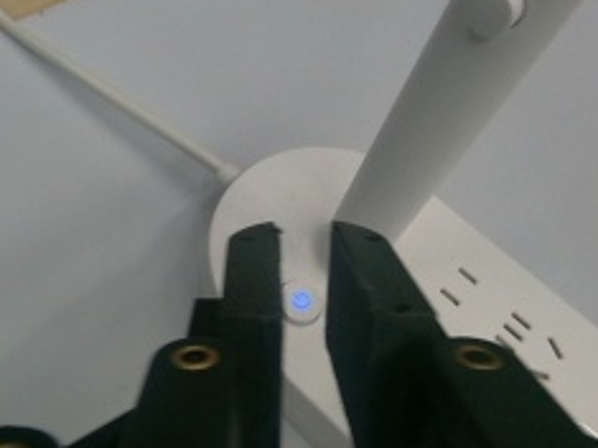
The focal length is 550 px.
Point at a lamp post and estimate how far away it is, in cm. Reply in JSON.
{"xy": [438, 92], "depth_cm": 12.1}
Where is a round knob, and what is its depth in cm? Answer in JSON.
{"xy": [492, 8], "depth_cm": 10.0}
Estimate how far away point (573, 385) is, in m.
0.187
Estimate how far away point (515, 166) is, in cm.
27.6
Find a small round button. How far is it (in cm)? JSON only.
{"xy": [299, 301], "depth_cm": 18.6}
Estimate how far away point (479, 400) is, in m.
0.062
